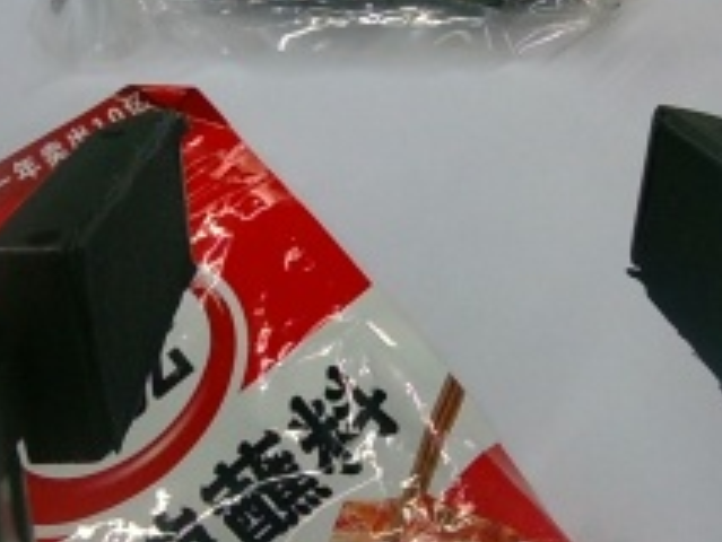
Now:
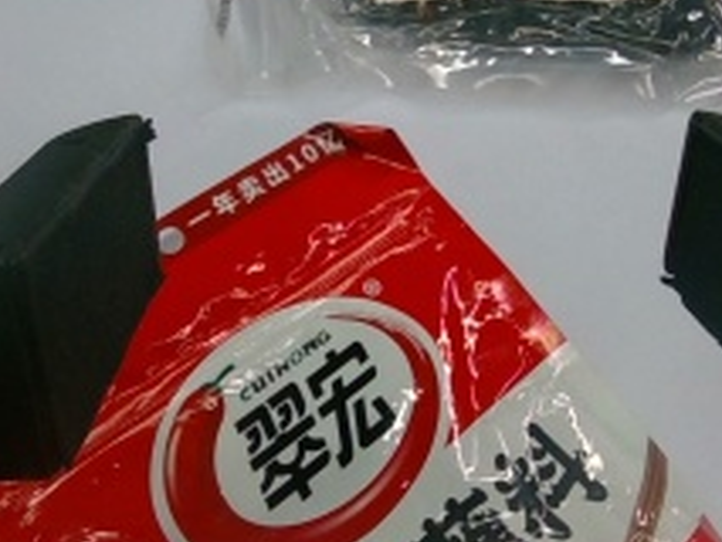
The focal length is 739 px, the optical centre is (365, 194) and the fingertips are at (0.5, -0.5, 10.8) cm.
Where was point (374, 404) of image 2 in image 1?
[170, 356]
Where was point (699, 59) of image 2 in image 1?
[532, 10]
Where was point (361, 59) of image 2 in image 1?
[194, 27]
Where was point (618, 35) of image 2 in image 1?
out of view
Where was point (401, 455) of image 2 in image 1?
[195, 403]
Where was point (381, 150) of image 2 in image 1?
[188, 111]
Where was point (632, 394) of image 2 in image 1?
[437, 334]
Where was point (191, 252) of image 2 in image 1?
out of view
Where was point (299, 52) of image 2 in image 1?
[132, 23]
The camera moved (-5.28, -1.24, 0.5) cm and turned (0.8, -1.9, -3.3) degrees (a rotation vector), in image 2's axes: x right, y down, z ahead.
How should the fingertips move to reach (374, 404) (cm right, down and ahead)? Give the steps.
In image 1: (170, 356)
Lens distortion: small
Without the rotation = (170, 356) rotated by (-0.8, 1.9, 3.3) degrees = (186, 355)
Parallax in x = 186 - 374 = -188 px
Pixels from centre = 186 - 365 = -179 px
Depth = (focal length * move right - pixels from centre * move ahead) / parallax = (739 * (-5.28) - (-179) * 0.5) / (-188) = (-3901.92 - (-89.5)) / (-188) = -3812.42 / (-188) = 20.3 cm
Right of the camera = (x - centre x) * depth / focal length = (374 - 365) * 20.3 / 739 = 0.2 cm
Down from the camera = (y - centre y) * depth / focal length = (404 - 194) * 20.3 / 739 = 5.8 cm
Offset = (right, down, depth) - fingertips = (0.2, 5.8, 20.3) - (0.5, -0.5, 10.8) = (-0.3, 6.3, 9.5) cm
Would closing now pinch that exact spot? no
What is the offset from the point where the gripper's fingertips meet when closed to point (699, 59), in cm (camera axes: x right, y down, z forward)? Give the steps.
In image 1: (532, 10)
Lens distortion: small
Without the rotation = (532, 10) rotated by (-0.8, 1.9, 3.3) degrees = (567, 30)
Parallax in x = 567 - 699 = -132 px
Pixels from centre = 567 - 365 = 202 px
Depth = (focal length * move right - pixels from centre * move ahead) / parallax = (739 * (-5.28) - 202 * 0.5) / (-132) = (-3901.92 - 101) / (-132) = -4002.92 / (-132) = 30.3 cm
Right of the camera = (x - centre x) * depth / focal length = (699 - 365) * 30.3 / 739 = 13.7 cm
Down from the camera = (y - centre y) * depth / focal length = (59 - 194) * 30.3 / 739 = -5.5 cm
Offset = (right, down, depth) - fingertips = (13.7, -5.5, 30.3) - (0.5, -0.5, 10.8) = (13.2, -5.0, 19.5) cm
Would closing now pinch that exact spot? no
